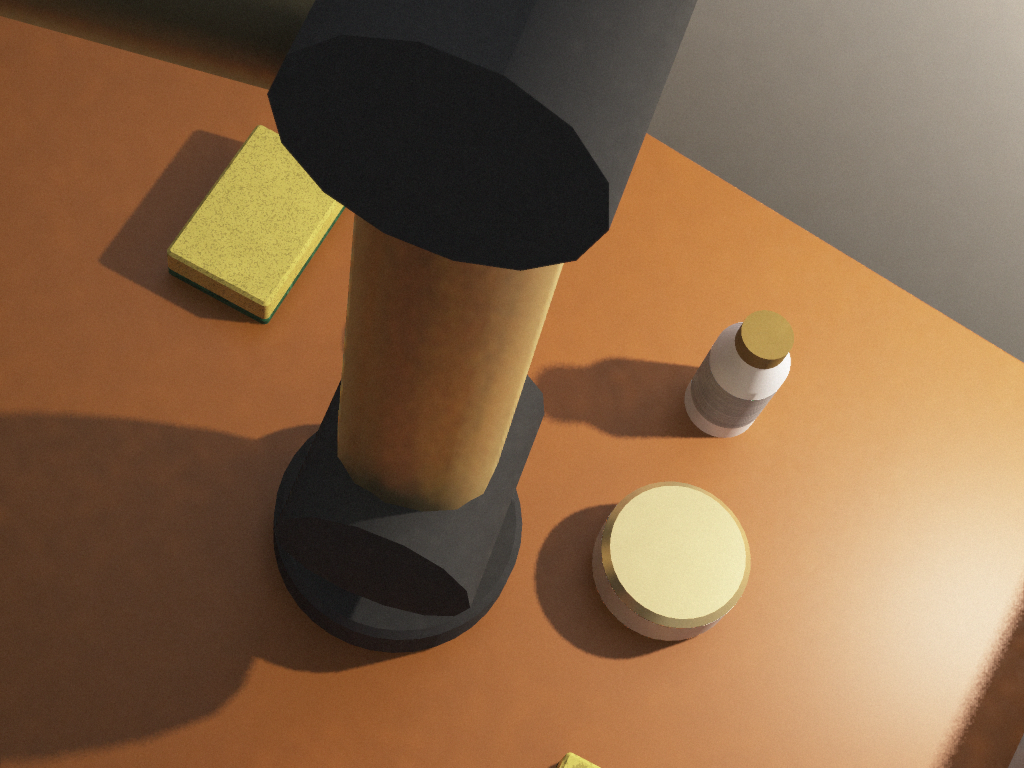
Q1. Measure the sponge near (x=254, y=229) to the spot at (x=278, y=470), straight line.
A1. 14.3 centimetres

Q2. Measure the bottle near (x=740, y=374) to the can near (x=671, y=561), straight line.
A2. 11.0 centimetres

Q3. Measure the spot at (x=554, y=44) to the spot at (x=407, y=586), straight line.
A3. 42.5 centimetres

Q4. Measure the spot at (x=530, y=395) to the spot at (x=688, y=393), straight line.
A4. 18.2 centimetres

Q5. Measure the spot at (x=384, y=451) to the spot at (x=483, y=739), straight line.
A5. 23.9 centimetres

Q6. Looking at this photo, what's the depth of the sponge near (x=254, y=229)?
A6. 94.7 centimetres

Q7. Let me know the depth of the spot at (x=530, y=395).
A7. 81.2 centimetres

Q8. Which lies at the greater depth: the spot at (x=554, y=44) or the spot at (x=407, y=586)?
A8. the spot at (x=407, y=586)

